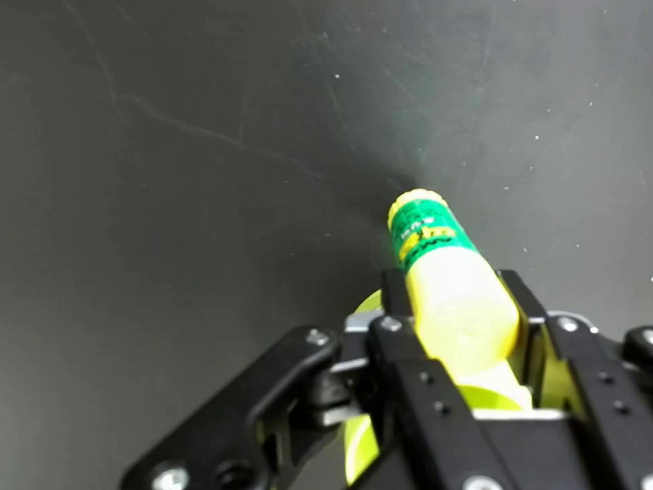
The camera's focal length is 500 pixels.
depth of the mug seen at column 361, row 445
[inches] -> 7.7 in.
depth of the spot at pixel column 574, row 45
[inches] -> 9.1 in.
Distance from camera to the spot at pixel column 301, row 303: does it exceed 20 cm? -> Yes.
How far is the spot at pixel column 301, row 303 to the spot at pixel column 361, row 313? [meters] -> 0.141 m.
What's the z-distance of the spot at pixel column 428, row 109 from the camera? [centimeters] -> 24.3 cm.
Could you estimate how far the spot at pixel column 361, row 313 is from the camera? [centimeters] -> 14.4 cm.
